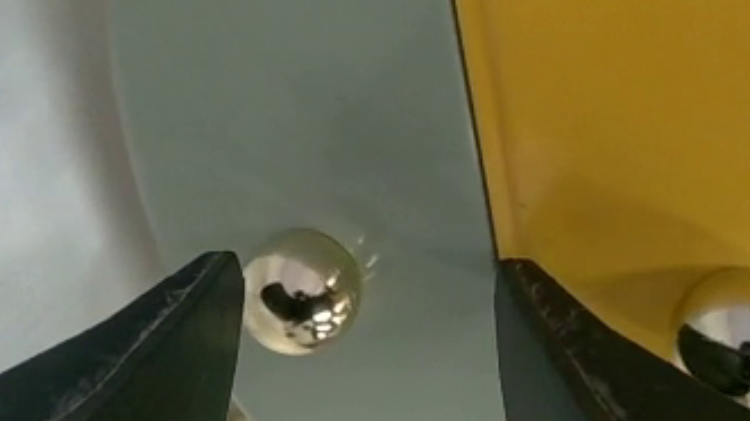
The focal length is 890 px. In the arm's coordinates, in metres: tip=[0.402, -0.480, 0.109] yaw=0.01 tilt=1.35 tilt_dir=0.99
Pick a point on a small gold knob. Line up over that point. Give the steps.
Small gold knob: at (304, 288)
Spot straight below the gripper: (348, 272)
Offset right in the image ~ -0.005 m
Offset up in the image ~ -0.002 m
Image right, in the arm's axes = (cos(yaw), sin(yaw)) = (cos(0.01), sin(0.01)) = (1.000, 0.010)
Image up, in the arm's axes = (-sin(yaw), cos(yaw)) = (-0.010, 1.000)
Move = offset right * image right + offset up * image up = -0.005 * (1.000, 0.010) + (-0.002) * (-0.010, 1.000) = (-0.005, -0.002) m
Target = tip + move = (0.402, -0.480) + (-0.005, -0.002) = (0.397, -0.482) m
Distance to move = sqrt((-0.005)**2 + (-0.002)**2) = 0.005 m
Lined up before the move (within 0.02 m)? 0.005 < 0.02, so yes
